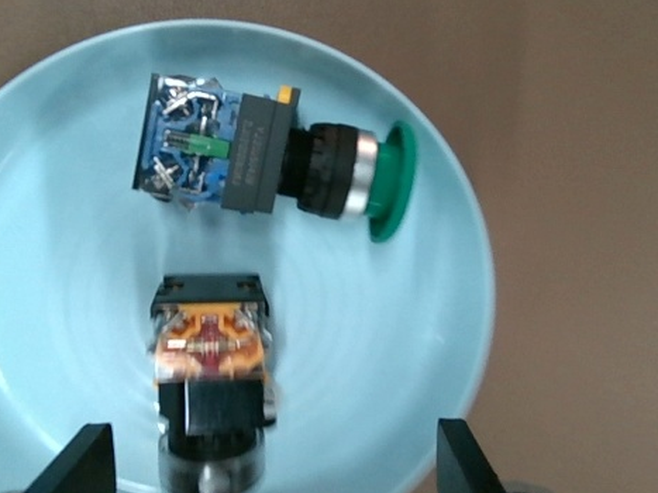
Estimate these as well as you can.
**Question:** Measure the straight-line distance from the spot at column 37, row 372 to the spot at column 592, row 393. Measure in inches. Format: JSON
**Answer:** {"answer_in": 8.4}

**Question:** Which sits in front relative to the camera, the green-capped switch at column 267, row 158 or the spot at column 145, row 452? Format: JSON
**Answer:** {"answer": "green-capped switch at column 267, row 158"}

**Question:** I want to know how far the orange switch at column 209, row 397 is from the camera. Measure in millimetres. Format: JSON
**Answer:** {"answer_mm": 167}

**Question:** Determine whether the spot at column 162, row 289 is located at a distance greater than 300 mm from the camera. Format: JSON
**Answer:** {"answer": false}

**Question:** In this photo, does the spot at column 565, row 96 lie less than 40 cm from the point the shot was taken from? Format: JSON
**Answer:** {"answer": true}

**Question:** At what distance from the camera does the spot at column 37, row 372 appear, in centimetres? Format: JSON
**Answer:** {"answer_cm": 18.3}

